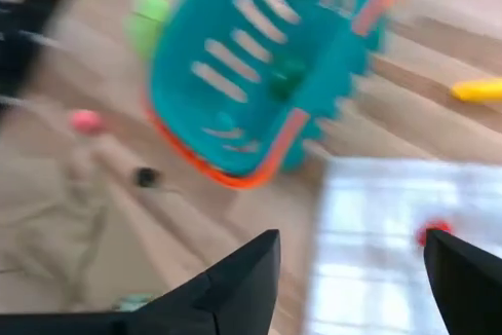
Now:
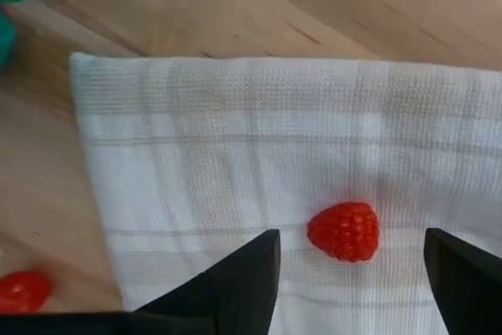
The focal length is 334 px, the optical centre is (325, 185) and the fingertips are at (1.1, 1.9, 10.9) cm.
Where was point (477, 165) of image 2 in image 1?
[500, 203]
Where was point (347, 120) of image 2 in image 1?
[438, 184]
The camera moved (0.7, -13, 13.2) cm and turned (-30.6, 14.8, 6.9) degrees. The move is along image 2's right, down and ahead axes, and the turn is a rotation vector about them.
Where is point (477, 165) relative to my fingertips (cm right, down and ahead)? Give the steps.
In image 1: (500, 203)
Lens distortion: small
Corrected for the turn = (500, 203) rotated by (30.6, -14.8, -6.9) degrees = (405, 0)
Parallax in y = 0 - 165 = -165 px
Pixels from centre = 0 - 185 = -185 px
Depth = (focal length * move down - pixels from centre * move ahead) / parallax = (334 * (-13) - (-185) * 13.2) / (-165) = (-4342 - (-2442)) / (-165) = -1900 / (-165) = 11.5 cm
Right of the camera = (x - centre x) * depth / focal length = (477 - 325) * 11.5 / 334 = 5.2 cm
Down from the camera = (y - centre y) * depth / focal length = (165 - 185) * 11.5 / 334 = -0.7 cm
From the fingertips = (right, down, depth) - fingertips = (5.2, -0.7, 11.5) - (1.1, 1.9, 10.9) = (4.1, -2.6, 0.6) cm
Would the fingertips close on that exact spot? no
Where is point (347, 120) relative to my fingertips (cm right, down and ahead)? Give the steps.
In image 1: (438, 184)
Lens distortion: small
Corrected for the turn = (438, 184) rotated by (30.6, -14.8, -6.9) degrees = (344, -19)
Parallax in y = -19 - 120 = -139 px
Pixels from centre = -19 - 185 = -204 px
Depth = (focal length * move down - pixels from centre * move ahead) / parallax = (334 * (-13) - (-204) * 13.2) / (-139) = (-4342 - (-2692.8)) / (-139) = -1649.2 / (-139) = 11.9 cm
Right of the camera = (x - centre x) * depth / focal length = (347 - 325) * 11.9 / 334 = 0.8 cm
Down from the camera = (y - centre y) * depth / focal length = (120 - 185) * 11.9 / 334 = -2.3 cm
From the fingertips = (right, down, depth) - fingertips = (0.8, -2.3, 11.9) - (1.1, 1.9, 10.9) = (-0.3, -4.2, 1.0) cm
Would the fingertips close on that exact spot? no
